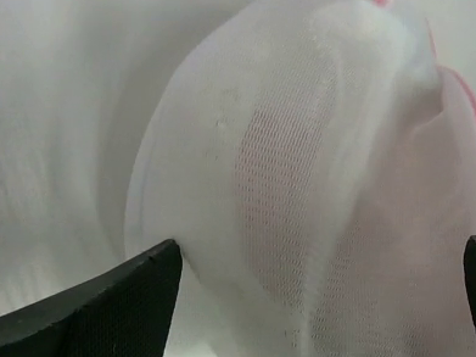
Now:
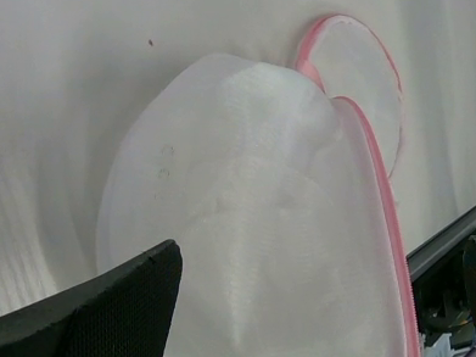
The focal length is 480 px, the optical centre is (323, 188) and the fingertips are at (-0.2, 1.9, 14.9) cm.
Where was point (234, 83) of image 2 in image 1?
[323, 17]
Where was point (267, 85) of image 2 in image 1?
[365, 25]
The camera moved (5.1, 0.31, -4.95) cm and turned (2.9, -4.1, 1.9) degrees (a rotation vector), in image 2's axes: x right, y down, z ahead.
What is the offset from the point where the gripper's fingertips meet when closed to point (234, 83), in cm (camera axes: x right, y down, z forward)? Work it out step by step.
Match in image 1: (323, 17)
Lens distortion: small
Corrected for the turn = (323, 17) rotated by (-2.9, 4.1, -1.9) degrees = (352, 43)
Parallax in x = 352 - 234 = 118 px
Pixels from centre = 352 - 323 = 29 px
Depth = (focal length * move right - pixels from centre * move ahead) / parallax = (480 * 5.1 - 29 * (-4.95)) / 118 = (2448 - (-143.55)) / 118 = 2591.55 / 118 = 22.0 cm
Right of the camera = (x - centre x) * depth / focal length = (234 - 323) * 22.0 / 480 = -4.1 cm
Down from the camera = (y - centre y) * depth / focal length = (83 - 188) * 22.0 / 480 = -4.8 cm
From the fingertips = (right, down, depth) - fingertips = (-4.1, -4.8, 22.0) - (-0.2, 1.9, 14.9) = (-3.9, -6.7, 7.1) cm
Between the fingers? no
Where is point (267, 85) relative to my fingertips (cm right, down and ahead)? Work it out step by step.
Match in image 1: (365, 25)
Lens distortion: small
Corrected for the turn = (365, 25) rotated by (-2.9, 4.1, -1.9) degrees = (394, 49)
Parallax in x = 394 - 267 = 127 px
Pixels from centre = 394 - 323 = 71 px
Depth = (focal length * move right - pixels from centre * move ahead) / parallax = (480 * 5.1 - 71 * (-4.95)) / 127 = (2448 - (-351.45)) / 127 = 2799.45 / 127 = 22.0 cm
Right of the camera = (x - centre x) * depth / focal length = (267 - 323) * 22.0 / 480 = -2.6 cm
Down from the camera = (y - centre y) * depth / focal length = (85 - 188) * 22.0 / 480 = -4.7 cm
From the fingertips = (right, down, depth) - fingertips = (-2.6, -4.7, 22.0) - (-0.2, 1.9, 14.9) = (-2.4, -6.6, 7.1) cm
Between the fingers? no
